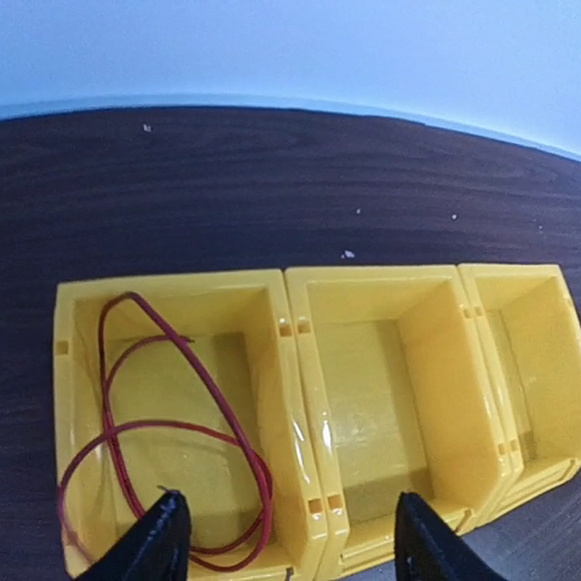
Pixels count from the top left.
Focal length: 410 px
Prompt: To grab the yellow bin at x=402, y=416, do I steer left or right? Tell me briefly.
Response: right

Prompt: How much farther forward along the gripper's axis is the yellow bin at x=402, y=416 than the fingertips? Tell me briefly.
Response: Something like 16.3 cm.

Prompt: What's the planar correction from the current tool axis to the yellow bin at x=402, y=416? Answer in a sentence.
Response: Shift 8.2 cm to the right and 10.8 cm down.

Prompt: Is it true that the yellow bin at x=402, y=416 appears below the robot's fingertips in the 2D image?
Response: No.

